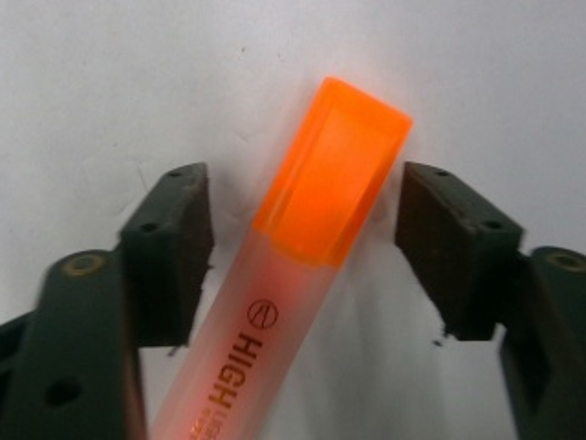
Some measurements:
Prompt: What's the front-to-back distance from the spot at (48, 327) to the spot at (191, 415), relative to the camera?
Response: By about 4.0cm.

Prompt: Of the spot at (508, 127) and the spot at (167, 195), which one is farther from the camera?
Response: The more distant is the spot at (508, 127).

Prompt: What depth would a depth sensor at the camera report for the orange highlighter at (336, 184)?
Response: Somewhere near 9.5cm.

Prompt: Need depth of the spot at (163, 66) from the camera.
Response: It's 10.0cm away.

